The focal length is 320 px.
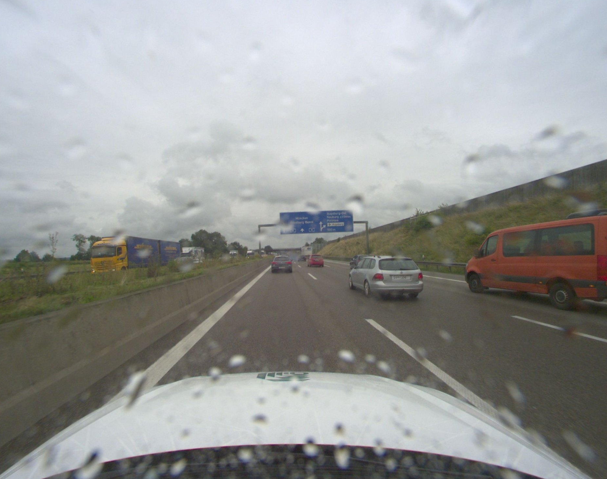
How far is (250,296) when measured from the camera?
11.4 metres

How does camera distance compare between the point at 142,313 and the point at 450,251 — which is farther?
the point at 450,251

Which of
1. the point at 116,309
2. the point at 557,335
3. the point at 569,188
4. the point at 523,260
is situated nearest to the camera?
the point at 116,309

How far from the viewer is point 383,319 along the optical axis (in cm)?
733

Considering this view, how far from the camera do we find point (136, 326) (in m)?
4.91

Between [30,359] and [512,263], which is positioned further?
[512,263]

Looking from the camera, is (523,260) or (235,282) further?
(235,282)

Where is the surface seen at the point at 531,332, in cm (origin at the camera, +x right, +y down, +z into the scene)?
(420, 171, 619)

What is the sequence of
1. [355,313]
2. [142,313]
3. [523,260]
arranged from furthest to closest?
[523,260] > [355,313] > [142,313]

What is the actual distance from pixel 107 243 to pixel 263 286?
70.6ft

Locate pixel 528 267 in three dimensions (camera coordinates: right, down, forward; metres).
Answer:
(6.55, 0.82, 9.87)

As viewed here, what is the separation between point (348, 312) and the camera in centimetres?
822

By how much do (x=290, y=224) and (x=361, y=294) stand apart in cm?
4994

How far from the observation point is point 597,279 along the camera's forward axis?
25.6 ft

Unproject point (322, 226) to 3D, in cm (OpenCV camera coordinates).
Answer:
(327, -243, 6165)

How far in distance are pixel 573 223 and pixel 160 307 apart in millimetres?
10073

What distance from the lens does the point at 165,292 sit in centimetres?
635

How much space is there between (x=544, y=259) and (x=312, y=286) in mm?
8333

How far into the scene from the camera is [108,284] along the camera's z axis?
24.0 ft

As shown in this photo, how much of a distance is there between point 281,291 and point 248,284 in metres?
3.68

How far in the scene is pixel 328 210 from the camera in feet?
203

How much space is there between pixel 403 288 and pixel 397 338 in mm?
3627

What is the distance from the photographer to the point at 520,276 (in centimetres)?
1023
